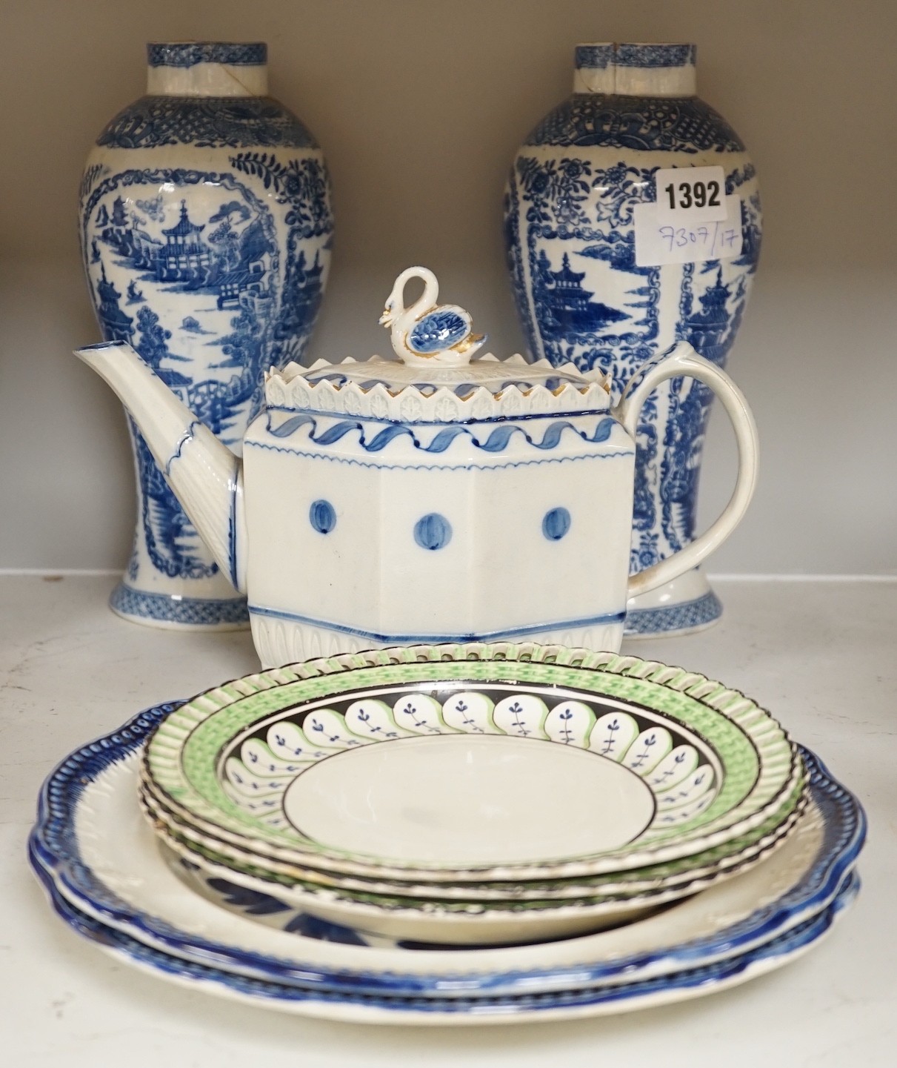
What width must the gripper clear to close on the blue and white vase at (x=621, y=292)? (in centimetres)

10.6

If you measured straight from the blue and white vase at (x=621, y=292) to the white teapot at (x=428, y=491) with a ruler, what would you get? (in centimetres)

19.0

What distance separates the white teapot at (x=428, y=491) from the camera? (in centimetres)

80.6

